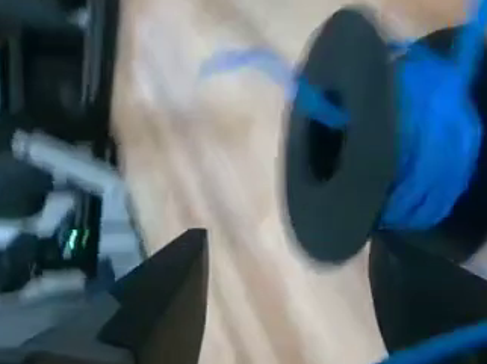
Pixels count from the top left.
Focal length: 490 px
- Looking down the gripper's axis, how far ahead of the tips is the small dark spool at x=342, y=162, in mm? No need to be exact. Format: JSON
- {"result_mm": 24}
- Figure out whether the small dark spool at x=342, y=162 lies left or right of the hand. Format: JSON
- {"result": "right"}
